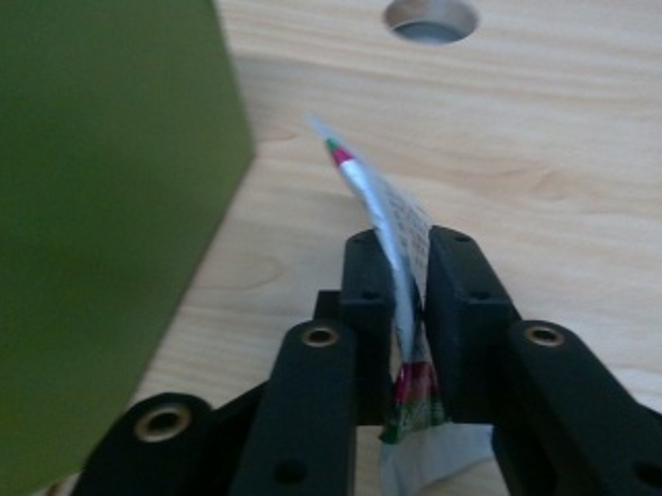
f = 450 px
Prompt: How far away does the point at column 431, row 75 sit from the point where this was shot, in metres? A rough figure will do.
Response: 0.21

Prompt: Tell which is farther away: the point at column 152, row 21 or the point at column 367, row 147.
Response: point at column 367, row 147

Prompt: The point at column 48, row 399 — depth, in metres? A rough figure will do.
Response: 0.10

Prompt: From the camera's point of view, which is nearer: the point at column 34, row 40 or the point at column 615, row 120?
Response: point at column 34, row 40

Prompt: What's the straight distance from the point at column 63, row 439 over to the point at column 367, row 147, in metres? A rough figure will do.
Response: 0.14

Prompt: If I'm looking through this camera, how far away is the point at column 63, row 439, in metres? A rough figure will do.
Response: 0.11

